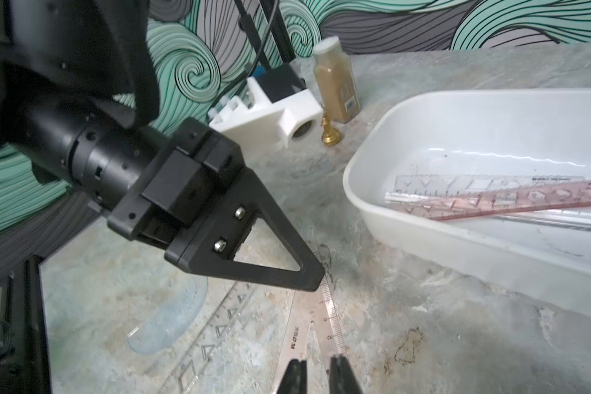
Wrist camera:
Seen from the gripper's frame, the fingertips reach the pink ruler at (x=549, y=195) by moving 198 millimetres right, 6 millimetres up and 148 millimetres forward.
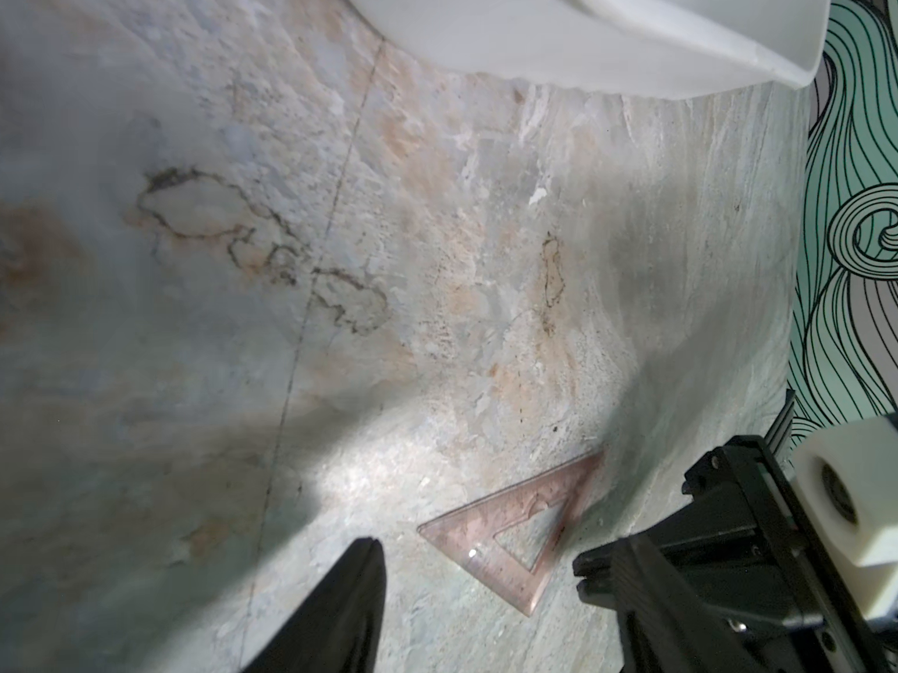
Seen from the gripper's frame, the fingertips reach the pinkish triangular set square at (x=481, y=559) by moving 7 millimetres left, 56 millimetres down and 38 millimetres forward.
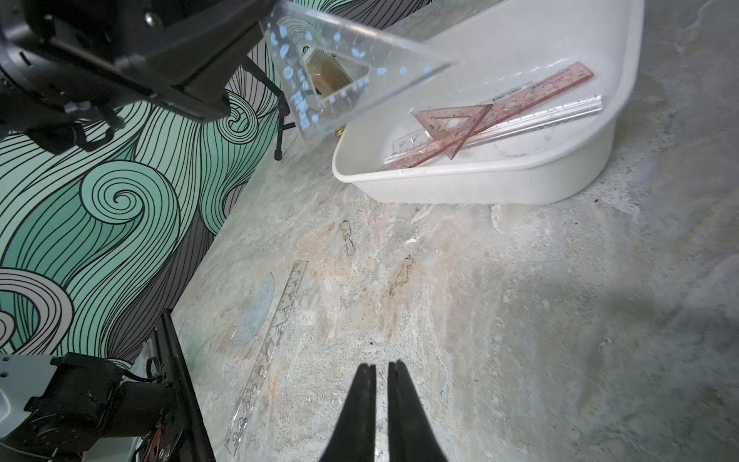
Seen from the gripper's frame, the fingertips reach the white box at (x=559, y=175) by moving 108 millimetres right, 45 millimetres up and 90 millimetres forward.
